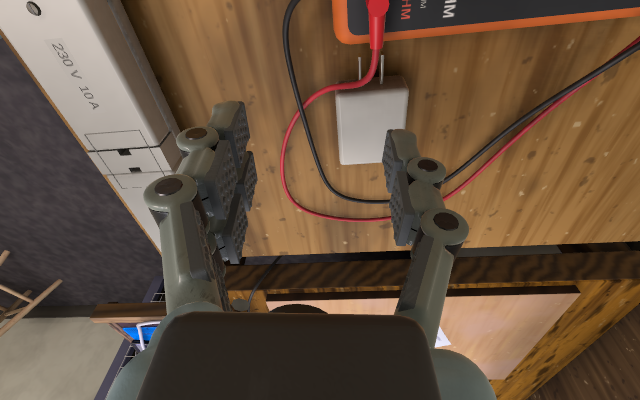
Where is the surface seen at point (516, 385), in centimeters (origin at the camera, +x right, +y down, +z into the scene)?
(39.3, 37.1, 61.1)

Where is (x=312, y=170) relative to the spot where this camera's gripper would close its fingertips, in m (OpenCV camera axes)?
(-0.005, -0.001, 0.100)

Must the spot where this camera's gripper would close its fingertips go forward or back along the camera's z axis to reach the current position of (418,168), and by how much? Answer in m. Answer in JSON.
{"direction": "back", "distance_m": 0.025}

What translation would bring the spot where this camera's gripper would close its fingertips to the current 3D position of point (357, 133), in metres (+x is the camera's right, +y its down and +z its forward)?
(0.025, -0.020, 0.050)

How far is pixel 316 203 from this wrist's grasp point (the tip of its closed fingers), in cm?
12.7

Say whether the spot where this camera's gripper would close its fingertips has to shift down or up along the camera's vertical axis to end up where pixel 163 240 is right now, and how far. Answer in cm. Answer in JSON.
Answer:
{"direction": "down", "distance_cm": 3.3}

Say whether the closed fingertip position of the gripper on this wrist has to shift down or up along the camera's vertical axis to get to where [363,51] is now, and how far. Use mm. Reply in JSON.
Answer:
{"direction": "up", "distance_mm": 67}

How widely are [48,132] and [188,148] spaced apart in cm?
145.3

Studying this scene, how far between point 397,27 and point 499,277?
1.131 feet

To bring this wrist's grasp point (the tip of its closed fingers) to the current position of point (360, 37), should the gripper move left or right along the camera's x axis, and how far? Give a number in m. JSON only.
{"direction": "right", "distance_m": 0.021}

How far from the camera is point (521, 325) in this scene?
1.365 ft

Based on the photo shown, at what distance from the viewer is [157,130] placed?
19.4 cm

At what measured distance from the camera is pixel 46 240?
1.60m

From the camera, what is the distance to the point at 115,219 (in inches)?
57.98

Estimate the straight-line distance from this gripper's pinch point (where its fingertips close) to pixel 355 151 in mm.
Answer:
65

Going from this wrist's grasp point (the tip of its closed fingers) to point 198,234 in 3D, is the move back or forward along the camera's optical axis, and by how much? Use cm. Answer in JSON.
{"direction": "back", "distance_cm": 6.6}

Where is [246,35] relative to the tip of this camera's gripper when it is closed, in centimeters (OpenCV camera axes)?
(-4.2, -7.4, 3.5)

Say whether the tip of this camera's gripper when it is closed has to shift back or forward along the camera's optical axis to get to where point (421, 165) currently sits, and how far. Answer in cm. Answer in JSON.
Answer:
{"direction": "back", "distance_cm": 2.5}

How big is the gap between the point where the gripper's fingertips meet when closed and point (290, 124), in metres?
0.08

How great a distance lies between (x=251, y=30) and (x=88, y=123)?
0.371ft
